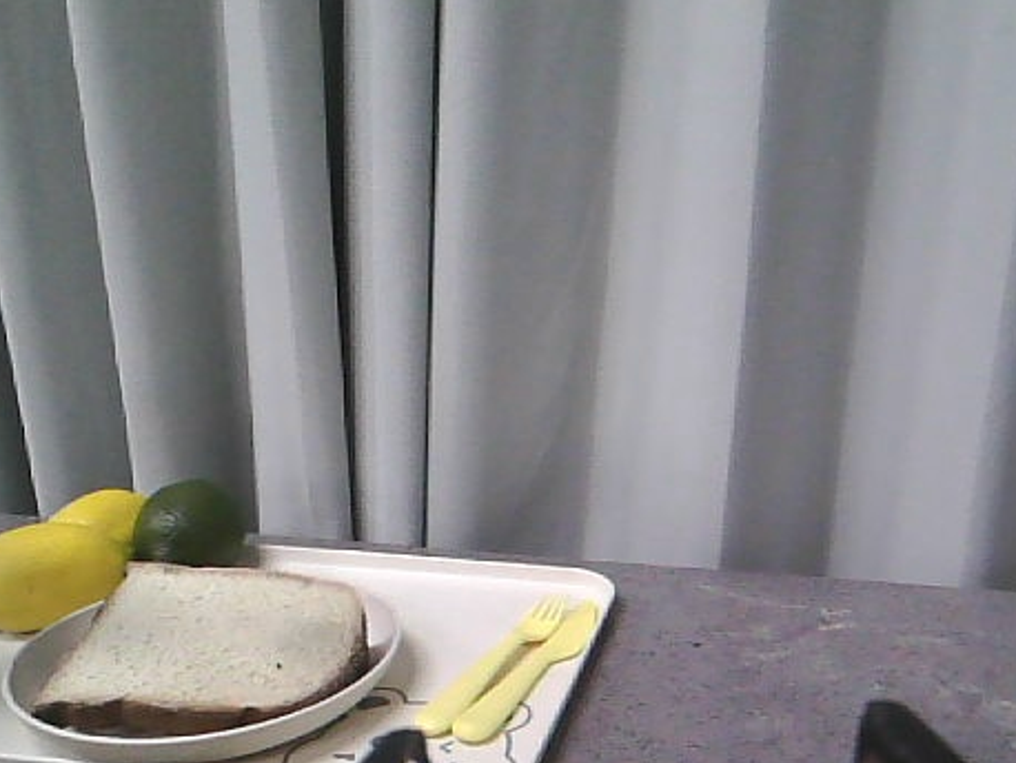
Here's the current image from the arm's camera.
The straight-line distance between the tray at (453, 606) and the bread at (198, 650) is 0.183 metres.
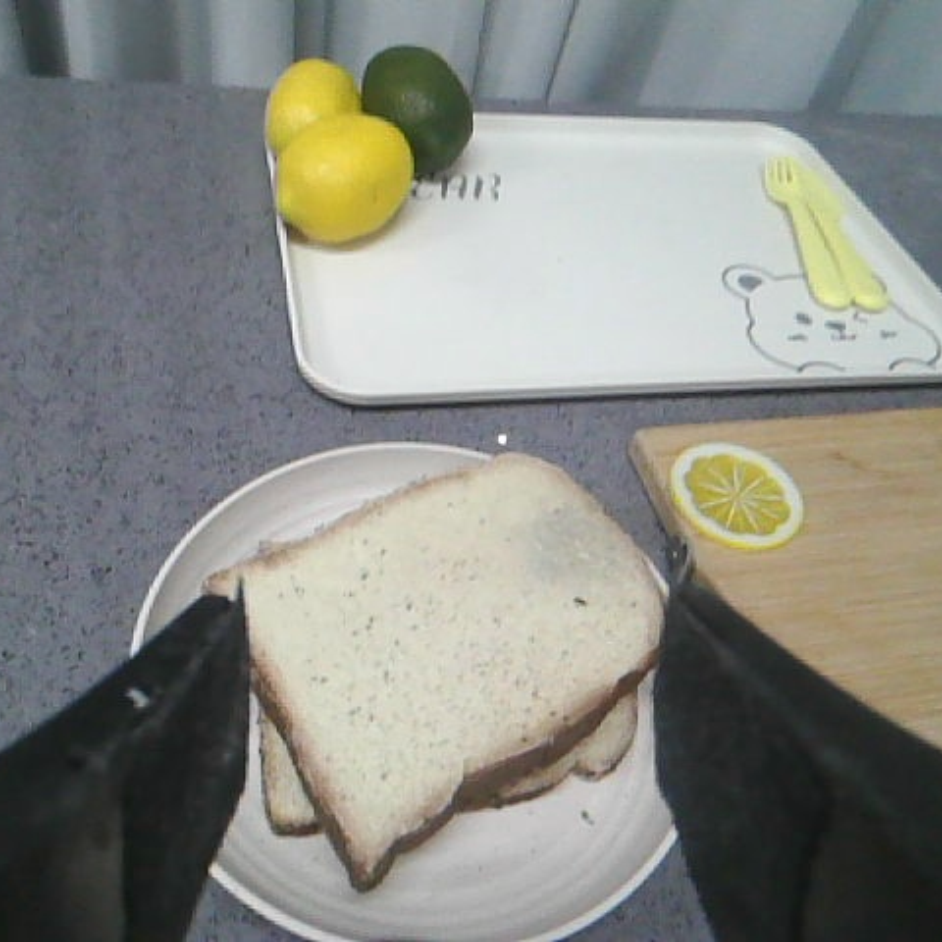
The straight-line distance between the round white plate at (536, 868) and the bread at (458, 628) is 0.081 metres.
